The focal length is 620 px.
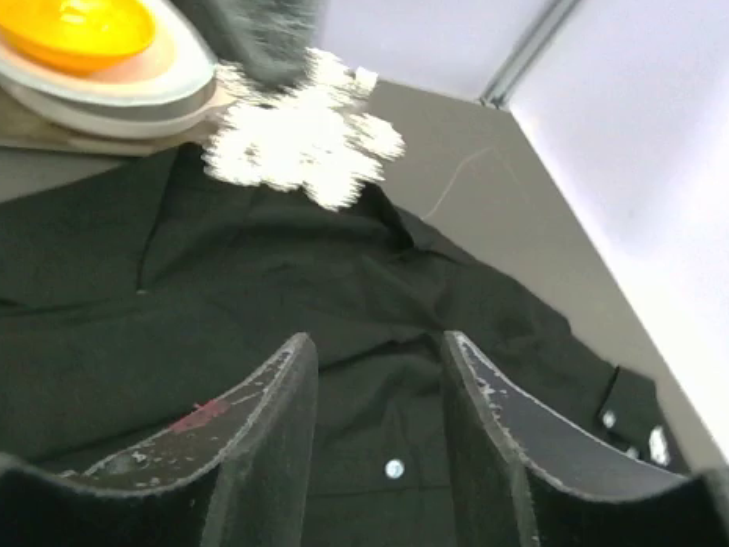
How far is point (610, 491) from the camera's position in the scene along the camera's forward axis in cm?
6.3

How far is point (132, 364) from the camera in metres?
0.374

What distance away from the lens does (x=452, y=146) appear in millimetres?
749

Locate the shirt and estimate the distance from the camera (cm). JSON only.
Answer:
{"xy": [364, 278], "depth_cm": 50.5}

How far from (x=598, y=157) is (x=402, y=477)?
1.797 feet

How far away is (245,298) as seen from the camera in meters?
0.445

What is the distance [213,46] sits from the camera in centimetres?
13.9

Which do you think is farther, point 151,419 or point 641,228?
point 641,228

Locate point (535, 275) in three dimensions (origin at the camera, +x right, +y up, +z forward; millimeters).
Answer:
(185, -2, 659)

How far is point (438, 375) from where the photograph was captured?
1.571ft

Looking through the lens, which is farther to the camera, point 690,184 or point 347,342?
point 690,184

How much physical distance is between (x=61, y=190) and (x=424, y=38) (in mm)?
546

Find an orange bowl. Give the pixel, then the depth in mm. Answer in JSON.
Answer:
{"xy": [57, 8], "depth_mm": 470}

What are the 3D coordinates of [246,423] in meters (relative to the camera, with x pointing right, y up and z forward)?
(-0.018, -0.023, 0.093)

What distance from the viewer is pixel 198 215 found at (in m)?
0.469

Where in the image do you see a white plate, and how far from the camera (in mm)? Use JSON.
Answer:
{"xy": [129, 79], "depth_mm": 480}

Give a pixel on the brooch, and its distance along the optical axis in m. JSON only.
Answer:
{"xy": [303, 137], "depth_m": 0.132}

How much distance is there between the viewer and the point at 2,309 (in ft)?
1.200

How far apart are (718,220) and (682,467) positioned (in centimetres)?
27.6

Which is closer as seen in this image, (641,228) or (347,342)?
(347,342)

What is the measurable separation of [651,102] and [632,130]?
0.130 ft
